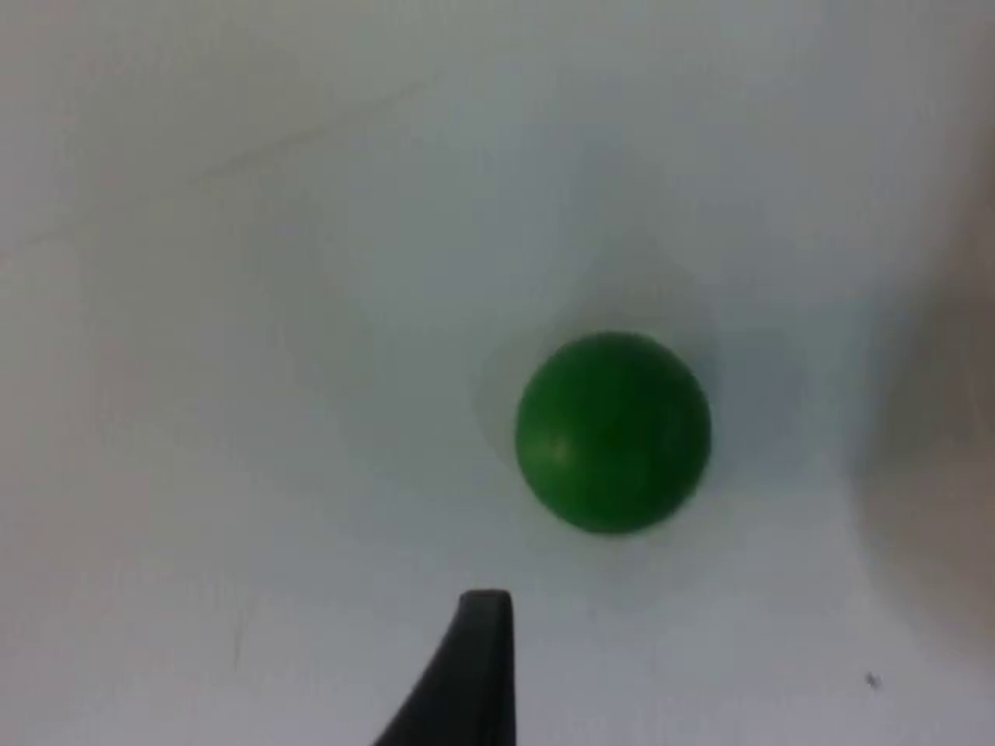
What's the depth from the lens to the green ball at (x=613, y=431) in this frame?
0.192 meters

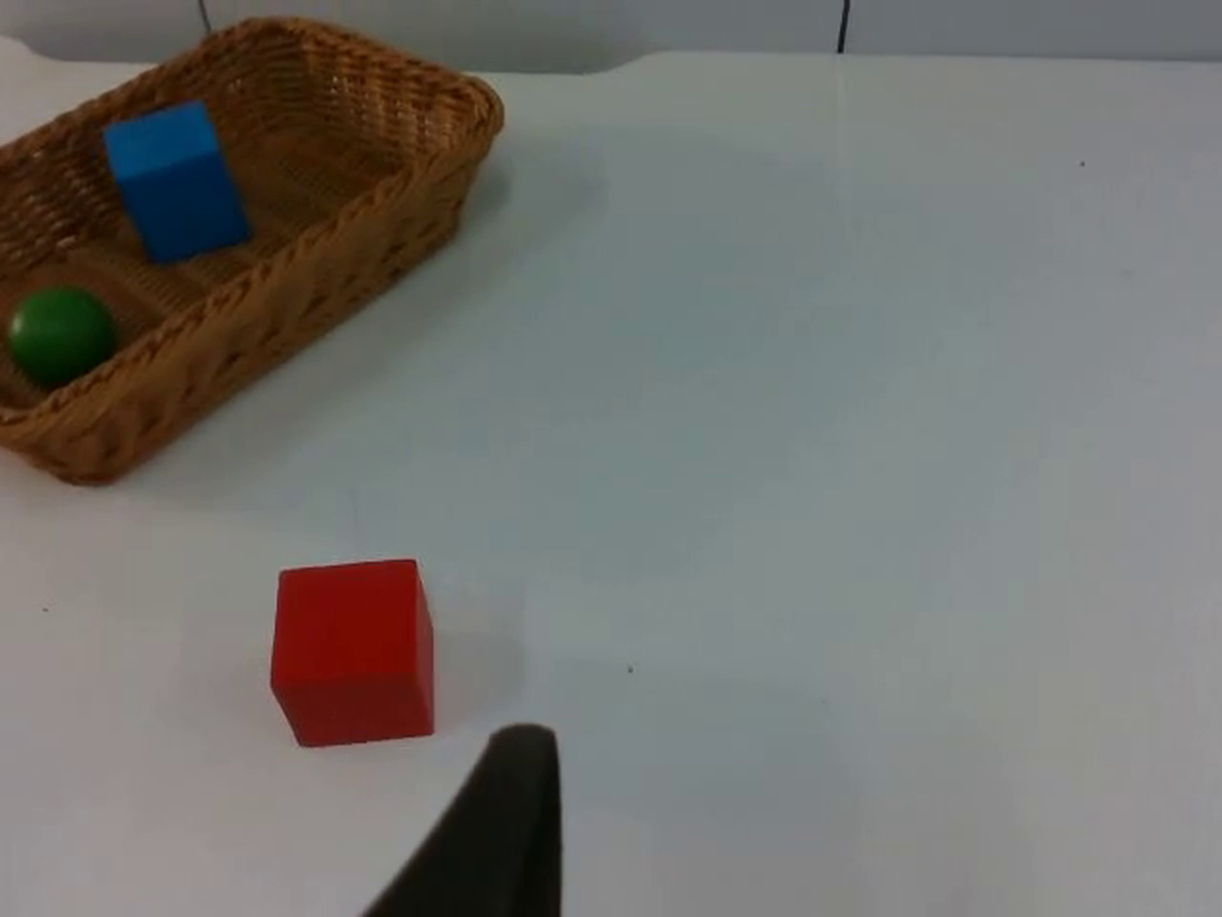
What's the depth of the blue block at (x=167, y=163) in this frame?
0.550 meters

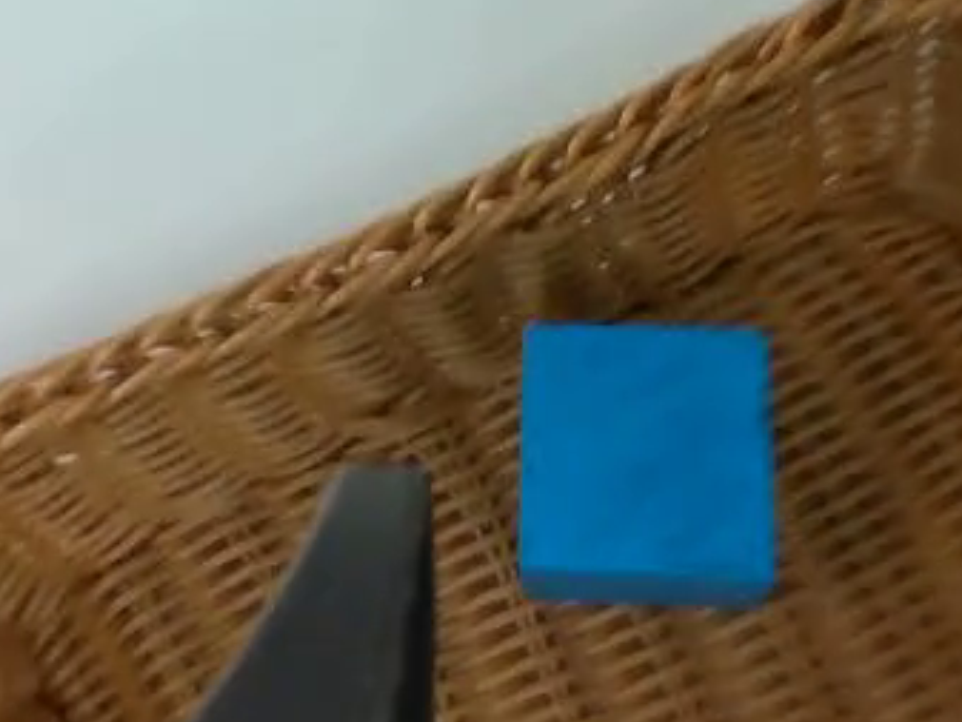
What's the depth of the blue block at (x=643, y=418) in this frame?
0.341 meters

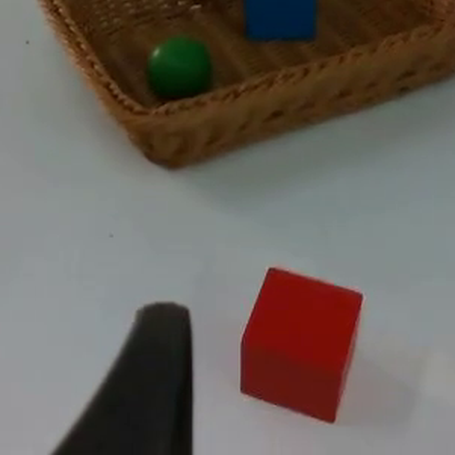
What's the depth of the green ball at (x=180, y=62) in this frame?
0.594 meters

